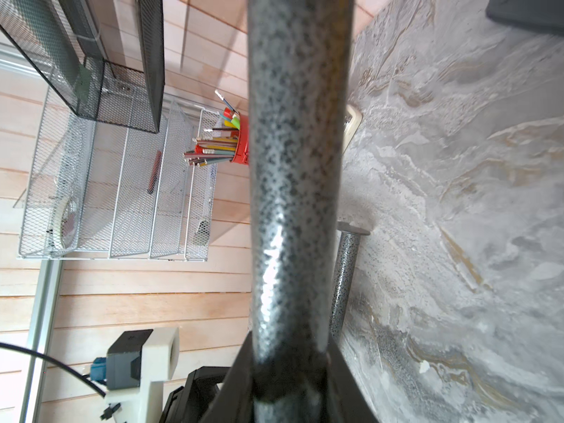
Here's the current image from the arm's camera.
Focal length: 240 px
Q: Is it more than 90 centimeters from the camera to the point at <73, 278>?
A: No
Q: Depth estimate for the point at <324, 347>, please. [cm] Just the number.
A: 6.5
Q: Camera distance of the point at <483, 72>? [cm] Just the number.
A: 18.3
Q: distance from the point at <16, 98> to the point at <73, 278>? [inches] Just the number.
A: 15.1
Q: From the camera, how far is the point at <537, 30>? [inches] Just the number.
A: 6.1
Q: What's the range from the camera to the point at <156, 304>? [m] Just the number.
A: 0.614
